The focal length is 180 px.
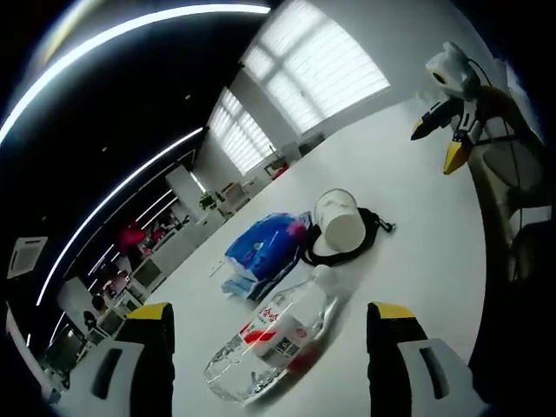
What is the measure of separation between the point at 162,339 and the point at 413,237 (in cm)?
26.8

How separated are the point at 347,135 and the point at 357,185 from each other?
0.92 meters

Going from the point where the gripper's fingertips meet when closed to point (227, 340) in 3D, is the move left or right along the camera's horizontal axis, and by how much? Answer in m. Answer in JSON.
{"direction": "left", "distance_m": 0.078}

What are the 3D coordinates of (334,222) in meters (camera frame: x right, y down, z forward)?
(0.073, 0.002, 0.220)

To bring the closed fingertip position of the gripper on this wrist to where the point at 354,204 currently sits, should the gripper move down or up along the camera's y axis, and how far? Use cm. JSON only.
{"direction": "up", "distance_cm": 7.5}

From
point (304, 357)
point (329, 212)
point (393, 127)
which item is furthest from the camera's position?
point (393, 127)

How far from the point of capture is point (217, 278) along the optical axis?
494 millimetres

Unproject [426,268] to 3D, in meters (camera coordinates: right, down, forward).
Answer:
(0.165, 0.051, 0.145)

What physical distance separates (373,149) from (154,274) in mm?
2484

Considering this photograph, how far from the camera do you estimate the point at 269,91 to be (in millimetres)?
2385

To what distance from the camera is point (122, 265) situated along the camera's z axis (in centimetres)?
339.3

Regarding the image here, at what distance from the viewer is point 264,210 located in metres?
0.80

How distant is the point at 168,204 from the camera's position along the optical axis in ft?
16.02

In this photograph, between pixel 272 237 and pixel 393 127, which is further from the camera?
pixel 393 127

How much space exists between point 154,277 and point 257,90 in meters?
3.18

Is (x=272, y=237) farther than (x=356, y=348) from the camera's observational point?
Yes

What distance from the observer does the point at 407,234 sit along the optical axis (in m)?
0.20

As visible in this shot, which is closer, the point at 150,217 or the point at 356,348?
the point at 356,348

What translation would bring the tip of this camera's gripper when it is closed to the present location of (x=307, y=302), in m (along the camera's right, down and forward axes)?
(0.035, 0.029, 0.040)

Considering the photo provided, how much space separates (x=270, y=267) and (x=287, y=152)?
2.50m

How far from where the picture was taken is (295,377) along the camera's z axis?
0.462 ft

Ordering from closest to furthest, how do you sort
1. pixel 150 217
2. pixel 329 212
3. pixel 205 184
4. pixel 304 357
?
pixel 304 357
pixel 329 212
pixel 150 217
pixel 205 184

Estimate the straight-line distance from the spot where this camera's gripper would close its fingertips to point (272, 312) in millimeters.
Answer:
48

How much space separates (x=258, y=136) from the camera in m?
3.27

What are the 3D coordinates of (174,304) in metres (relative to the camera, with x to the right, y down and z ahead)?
(-0.369, 0.305, 0.549)

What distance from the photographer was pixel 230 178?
501.0 cm

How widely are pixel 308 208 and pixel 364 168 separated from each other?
0.21m
